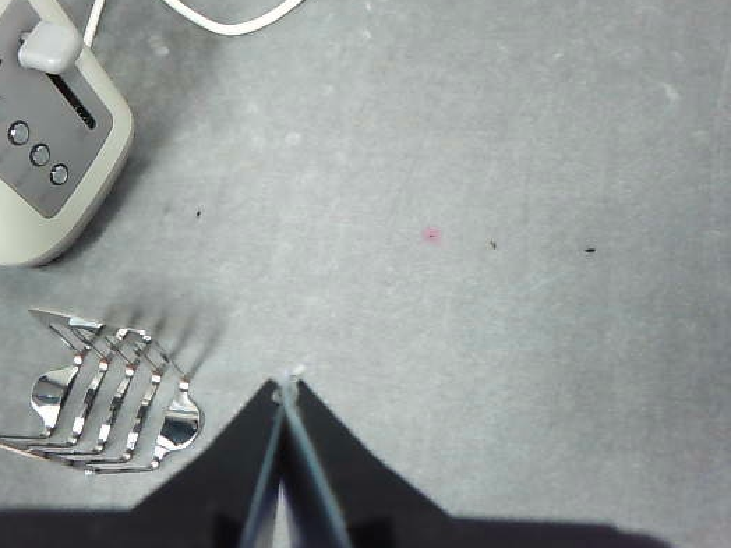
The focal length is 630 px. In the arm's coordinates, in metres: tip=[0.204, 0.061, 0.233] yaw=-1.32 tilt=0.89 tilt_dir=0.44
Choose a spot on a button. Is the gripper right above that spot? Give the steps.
Button: at (41, 152)
Spot straight below the gripper: (385, 523)
Error right in the image: about -0.182 m
Error up in the image: about 0.195 m
Image right, in the arm's axes = (cos(yaw), sin(yaw)) = (cos(-1.32), sin(-1.32)) = (0.248, -0.969)
Image up, in the arm's axes = (-sin(yaw), cos(yaw)) = (0.969, 0.248)
Move = error right * image right + error up * image up = -0.182 * (0.248, -0.969) + 0.195 * (0.969, 0.248) = (0.144, 0.225) m
Goal = tip + move = (0.204, 0.061) + (0.144, 0.225) = (0.348, 0.286) m
Distance to move = sqrt(0.144^2 + 0.225^2) = 0.267 m
Lined up (within 0.02 m)? 0.267 >= 0.02, so no
